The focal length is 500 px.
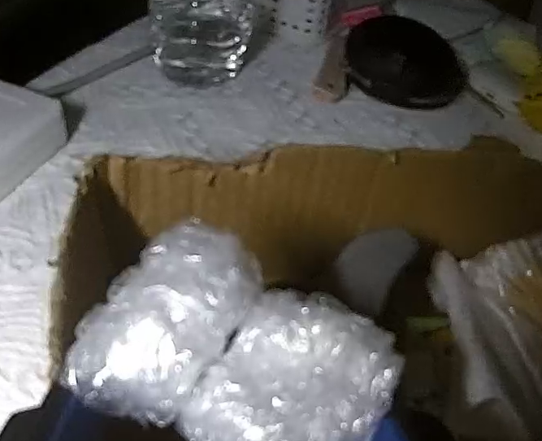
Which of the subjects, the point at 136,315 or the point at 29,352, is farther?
the point at 29,352

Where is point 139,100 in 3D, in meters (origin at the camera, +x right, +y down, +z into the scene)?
(-0.086, -0.080, 0.316)

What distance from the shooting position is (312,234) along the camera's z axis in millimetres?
210

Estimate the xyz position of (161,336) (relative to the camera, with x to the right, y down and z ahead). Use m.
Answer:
(-0.023, 0.024, 0.100)

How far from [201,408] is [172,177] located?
0.10 meters

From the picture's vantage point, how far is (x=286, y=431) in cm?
9.2

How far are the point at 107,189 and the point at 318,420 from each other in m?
0.11

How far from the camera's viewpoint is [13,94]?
263 millimetres

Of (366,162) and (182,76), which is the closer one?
(366,162)

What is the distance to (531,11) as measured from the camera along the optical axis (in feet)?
3.18

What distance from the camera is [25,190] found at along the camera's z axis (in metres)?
0.24

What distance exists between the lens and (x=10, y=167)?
23.6 cm

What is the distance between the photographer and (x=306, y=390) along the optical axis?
97 millimetres

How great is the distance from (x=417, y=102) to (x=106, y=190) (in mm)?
240

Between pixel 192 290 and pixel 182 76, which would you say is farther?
pixel 182 76

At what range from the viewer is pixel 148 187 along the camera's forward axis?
0.18m

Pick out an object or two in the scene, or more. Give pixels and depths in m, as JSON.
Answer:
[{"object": "round black case", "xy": [401, 58], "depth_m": 0.317}, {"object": "open cardboard box", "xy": [305, 180], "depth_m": 0.191}]

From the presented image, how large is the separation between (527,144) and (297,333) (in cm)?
32.7
